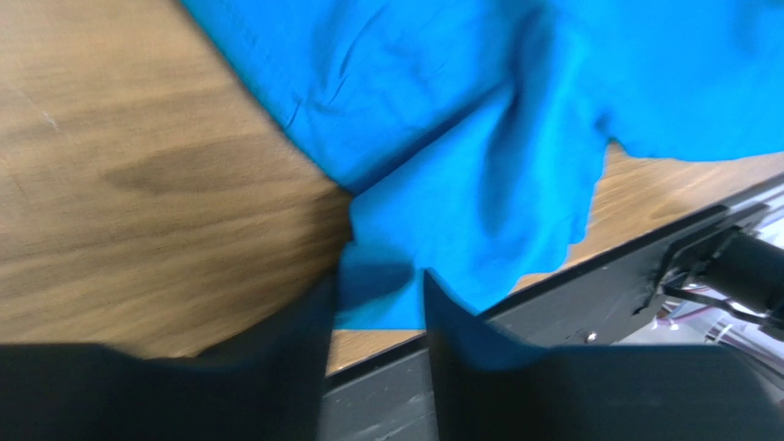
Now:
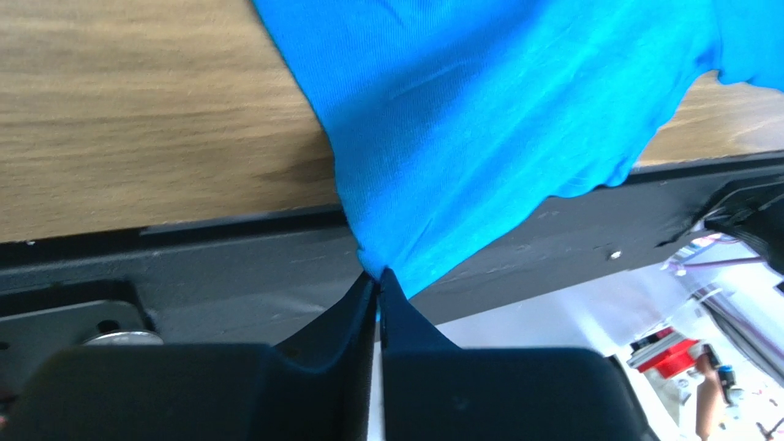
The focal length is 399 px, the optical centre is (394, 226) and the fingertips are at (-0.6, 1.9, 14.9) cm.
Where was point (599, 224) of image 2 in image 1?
[558, 319]
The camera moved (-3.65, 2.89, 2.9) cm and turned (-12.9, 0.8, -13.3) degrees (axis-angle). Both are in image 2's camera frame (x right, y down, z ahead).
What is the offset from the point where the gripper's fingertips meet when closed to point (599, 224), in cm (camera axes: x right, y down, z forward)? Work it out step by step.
Same point in image 1: (558, 319)
Lens distortion: small
Without the rotation = (558, 319) rotated by (12.9, -0.8, 13.3) degrees = (531, 261)
Parallax in x = 531 − 599 = -68 px
Pixels from centre = 531 − 394 = 137 px
Depth = (focal length × move right − pixels from centre × move ahead) ÷ parallax = (399 × (-3.65) − 137 × 2.9) ÷ (-68) = (-1456.35 − 397.3) ÷ (-68) = -1853.65 ÷ (-68) = 27.3 cm
Right of the camera = (x − centre x) × depth ÷ focal length = (599 − 394) × 27.3 ÷ 399 = 14.0 cm
Down from the camera = (y − centre y) × depth ÷ focal length = (224 − 226) × 27.3 ÷ 399 = -0.1 cm
From the fingertips = (right, down, depth) − fingertips = (14.0, -0.1, 27.3) − (-0.6, 1.9, 14.9) = (14.6, -2.0, 12.4) cm
Between the fingers? no
